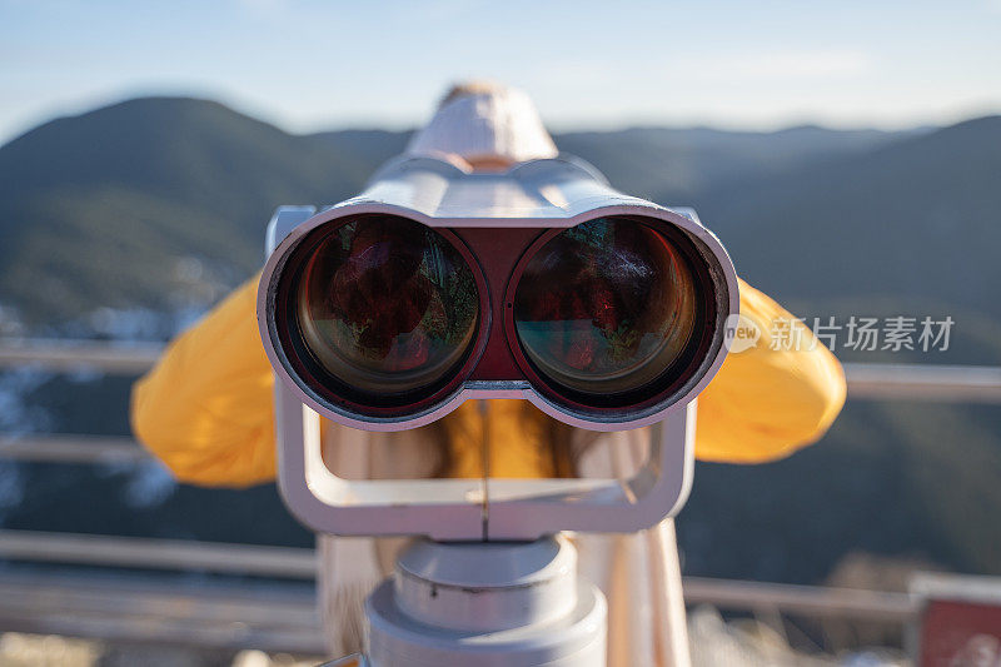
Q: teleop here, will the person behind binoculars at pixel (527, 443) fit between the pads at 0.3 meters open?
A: no
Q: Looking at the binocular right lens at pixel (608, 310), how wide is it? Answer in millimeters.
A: 102 millimeters
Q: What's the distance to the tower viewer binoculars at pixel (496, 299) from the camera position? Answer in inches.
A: 22.9 inches
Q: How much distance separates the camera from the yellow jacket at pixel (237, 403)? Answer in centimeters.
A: 80.8 centimeters
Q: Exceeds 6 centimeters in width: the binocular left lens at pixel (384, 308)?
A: yes
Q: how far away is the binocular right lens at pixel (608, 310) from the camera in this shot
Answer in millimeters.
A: 581 millimeters
